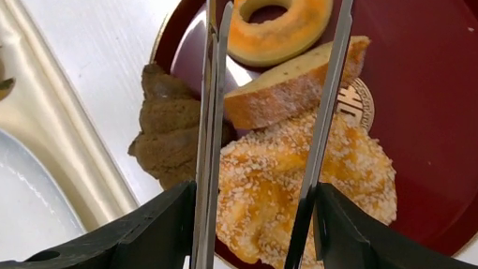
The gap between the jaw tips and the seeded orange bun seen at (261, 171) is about 91 mm.
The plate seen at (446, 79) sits 231 mm from the gripper's fingertips.
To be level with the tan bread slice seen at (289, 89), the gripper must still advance 80 mm.
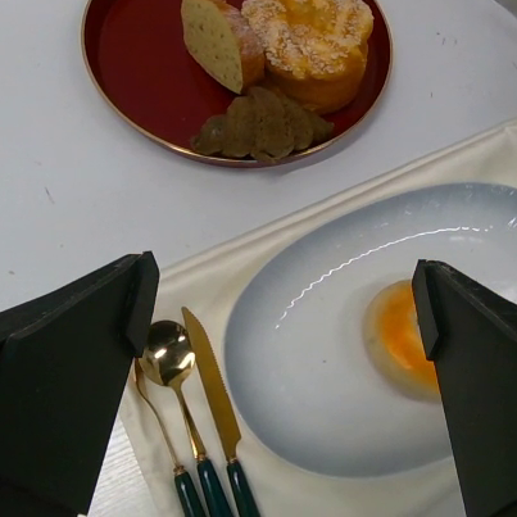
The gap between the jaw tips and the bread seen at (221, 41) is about 329 mm.
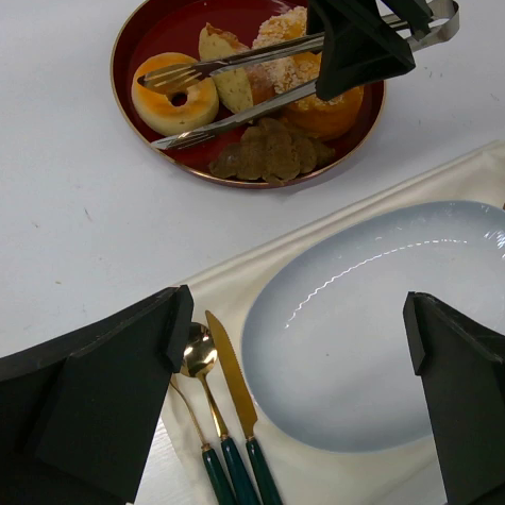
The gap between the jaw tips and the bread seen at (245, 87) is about 305 mm.
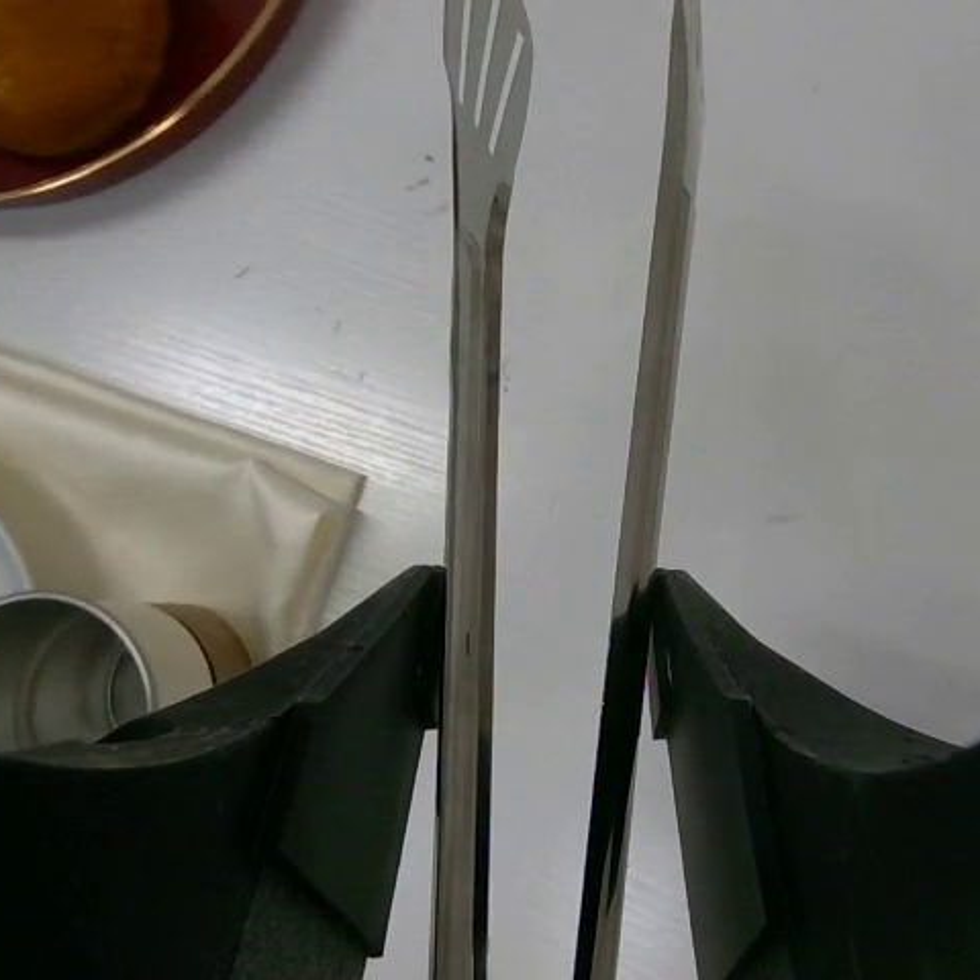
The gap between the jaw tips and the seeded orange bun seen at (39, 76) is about 290 mm.
